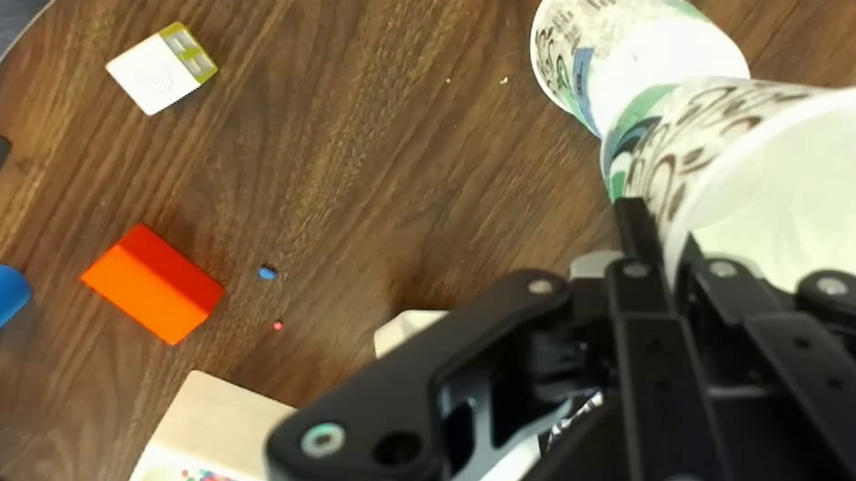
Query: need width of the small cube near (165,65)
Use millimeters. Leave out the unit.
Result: 39
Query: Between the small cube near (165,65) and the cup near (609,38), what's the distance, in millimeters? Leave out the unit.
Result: 207
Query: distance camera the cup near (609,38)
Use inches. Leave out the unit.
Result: 10.6
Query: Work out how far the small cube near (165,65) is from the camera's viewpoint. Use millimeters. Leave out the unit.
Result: 311
